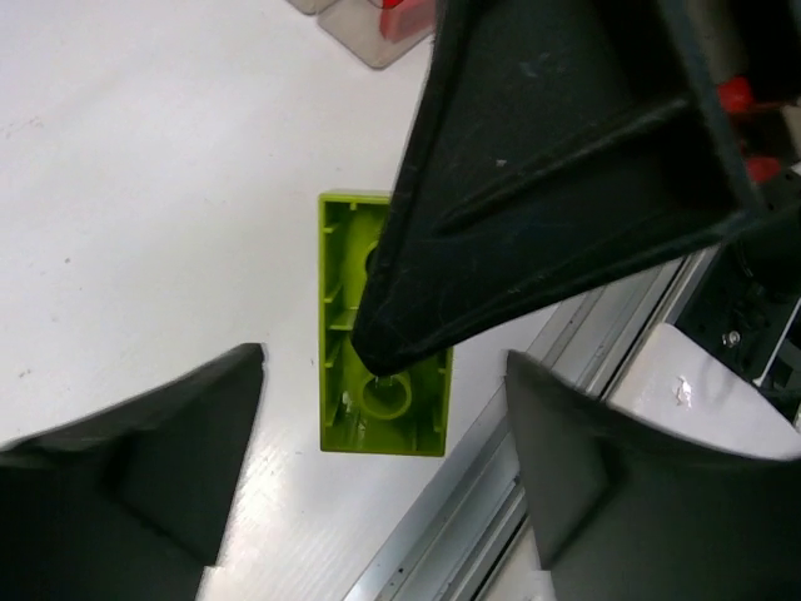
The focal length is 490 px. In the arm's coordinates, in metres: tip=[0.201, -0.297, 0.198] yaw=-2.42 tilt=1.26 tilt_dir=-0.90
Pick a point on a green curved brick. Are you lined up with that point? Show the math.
Green curved brick: at (396, 413)
Spot straight below the gripper: (380, 360)
Gap right in the image ≈ 0.003 m
Gap up in the image ≈ -0.018 m
Image right, in the arm's axes = (cos(yaw), sin(yaw)) = (cos(-2.42), sin(-2.42)) = (-0.751, -0.661)
Image up, in the arm's axes = (-sin(yaw), cos(yaw)) = (0.661, -0.751)
Move = gap right * image right + gap up * image up = 0.003 * (-0.751, -0.661) + (-0.018) * (0.661, -0.751) = (-0.014, 0.012) m
New position = tip + move = (0.201, -0.297) + (-0.014, 0.012) = (0.187, -0.285) m
Length of the move = sqrt((-0.014)^2 + 0.012^2) = 0.018 m
Lined up (within 0.02 m)? 0.018 < 0.02, so yes
